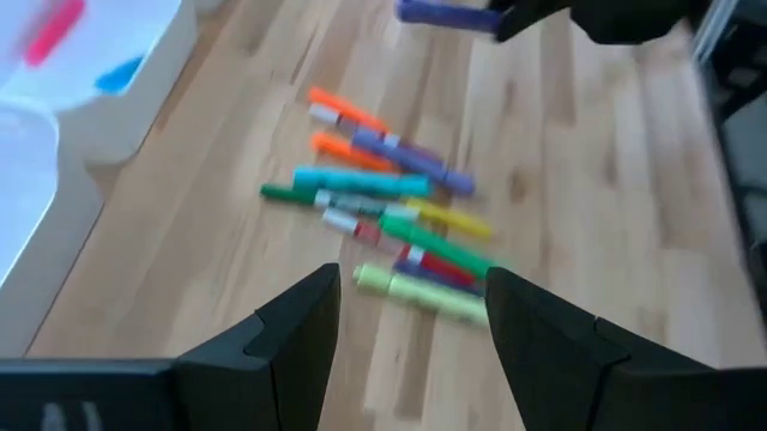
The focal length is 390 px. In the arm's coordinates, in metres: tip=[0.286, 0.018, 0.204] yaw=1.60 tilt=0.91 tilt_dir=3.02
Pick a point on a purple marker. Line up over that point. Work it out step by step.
Purple marker: at (459, 181)
Going straight down, the gripper lands at: (351, 389)
Gap right in the image ≈ 0.091 m
Gap up in the image ≈ 0.177 m
Image right, in the arm's axes = (cos(yaw), sin(yaw)) = (cos(1.60), sin(1.60)) = (-0.029, 1.000)
Image up, in the arm's axes = (-sin(yaw), cos(yaw)) = (-1.000, -0.029)
Move = gap right · image right + gap up · image up = 0.091 · (-0.029, 1.000) + 0.177 · (-1.000, -0.029) = (-0.180, 0.086) m
New position = tip + move = (0.286, 0.018) + (-0.180, 0.086) = (0.106, 0.104) m
Distance to move = √((-0.180)² + 0.086²) = 0.199 m
Lined up before the move (within 0.02 m)? 0.199 ≥ 0.02, so no
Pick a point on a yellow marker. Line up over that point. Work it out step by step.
Yellow marker: at (457, 219)
Going straight down, the gripper lands at: (351, 389)
Gap right in the image ≈ 0.087 m
Gap up in the image ≈ 0.140 m
Image right, in the arm's axes = (cos(yaw), sin(yaw)) = (cos(1.60), sin(1.60)) = (-0.029, 1.000)
Image up, in the arm's axes = (-sin(yaw), cos(yaw)) = (-1.000, -0.029)
Move = gap right · image right + gap up · image up = 0.087 · (-0.029, 1.000) + 0.140 · (-1.000, -0.029) = (-0.143, 0.083) m
New position = tip + move = (0.286, 0.018) + (-0.143, 0.083) = (0.143, 0.101) m
Distance to move = √((-0.143)² + 0.083²) = 0.165 m
Lined up before the move (within 0.02 m)? 0.165 ≥ 0.02, so no
